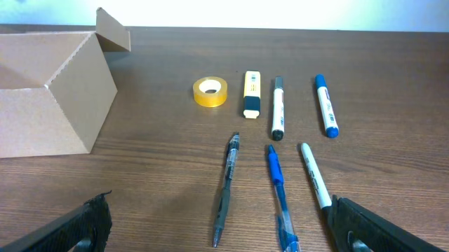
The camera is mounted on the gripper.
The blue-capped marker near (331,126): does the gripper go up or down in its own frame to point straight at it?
down
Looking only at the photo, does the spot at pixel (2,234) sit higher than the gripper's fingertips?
no
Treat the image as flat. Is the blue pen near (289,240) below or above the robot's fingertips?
below
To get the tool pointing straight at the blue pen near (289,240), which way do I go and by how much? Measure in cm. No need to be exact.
right by 6 / down by 11
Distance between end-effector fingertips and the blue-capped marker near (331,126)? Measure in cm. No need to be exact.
25
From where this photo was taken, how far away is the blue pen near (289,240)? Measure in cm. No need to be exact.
20
